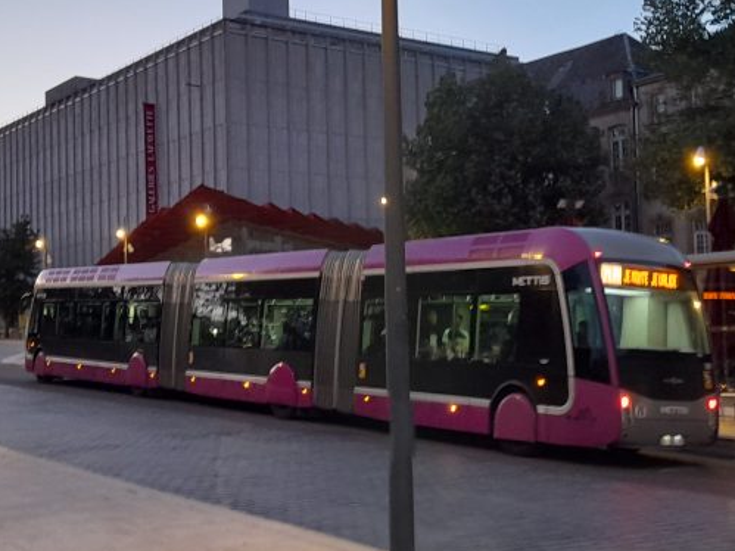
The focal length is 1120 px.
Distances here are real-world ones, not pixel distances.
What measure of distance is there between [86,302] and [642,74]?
122 feet

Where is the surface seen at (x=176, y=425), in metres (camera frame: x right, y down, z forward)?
(-3.41, 2.66, 19.83)

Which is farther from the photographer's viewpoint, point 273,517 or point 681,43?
point 681,43

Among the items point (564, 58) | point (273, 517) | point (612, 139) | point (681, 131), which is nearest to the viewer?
point (273, 517)

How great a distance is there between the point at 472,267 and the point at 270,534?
27.9 ft

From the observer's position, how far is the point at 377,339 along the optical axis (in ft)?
62.6

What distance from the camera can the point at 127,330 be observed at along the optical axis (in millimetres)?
26631

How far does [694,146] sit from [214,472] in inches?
675

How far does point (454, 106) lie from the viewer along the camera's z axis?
1726 inches

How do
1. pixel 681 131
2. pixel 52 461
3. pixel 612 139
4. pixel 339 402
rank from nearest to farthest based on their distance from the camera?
1. pixel 52 461
2. pixel 339 402
3. pixel 681 131
4. pixel 612 139

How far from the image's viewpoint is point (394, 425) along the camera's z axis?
7.35m

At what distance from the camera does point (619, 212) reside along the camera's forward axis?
55706 mm

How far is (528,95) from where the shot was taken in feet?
144

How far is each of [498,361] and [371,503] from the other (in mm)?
5240

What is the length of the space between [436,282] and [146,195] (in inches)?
2298

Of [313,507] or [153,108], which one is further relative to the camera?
[153,108]

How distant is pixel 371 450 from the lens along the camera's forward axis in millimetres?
16543

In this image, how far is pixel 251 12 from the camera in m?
71.3

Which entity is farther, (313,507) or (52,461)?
(52,461)

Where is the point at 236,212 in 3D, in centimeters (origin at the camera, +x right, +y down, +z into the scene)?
(-655, -312, 5553)

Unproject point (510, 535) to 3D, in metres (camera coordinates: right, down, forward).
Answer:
(1.22, 2.23, 9.79)

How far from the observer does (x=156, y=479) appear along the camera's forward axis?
42.3 feet

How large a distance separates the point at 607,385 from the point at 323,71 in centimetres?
6016
